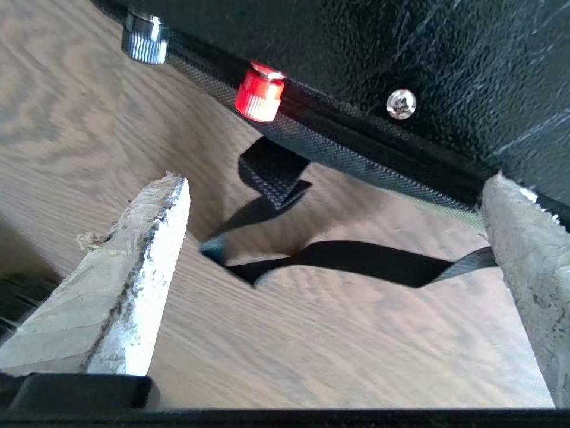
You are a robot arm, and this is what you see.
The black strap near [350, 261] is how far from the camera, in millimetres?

Roughly 297 mm.

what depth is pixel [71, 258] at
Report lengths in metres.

Roughly 0.384 m.

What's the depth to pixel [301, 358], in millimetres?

Roughly 375 mm.

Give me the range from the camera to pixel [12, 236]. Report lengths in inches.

Roughly 15.2 in.

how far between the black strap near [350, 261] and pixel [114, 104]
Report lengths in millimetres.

Roughly 216 mm.

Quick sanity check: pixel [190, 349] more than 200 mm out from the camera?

Yes.

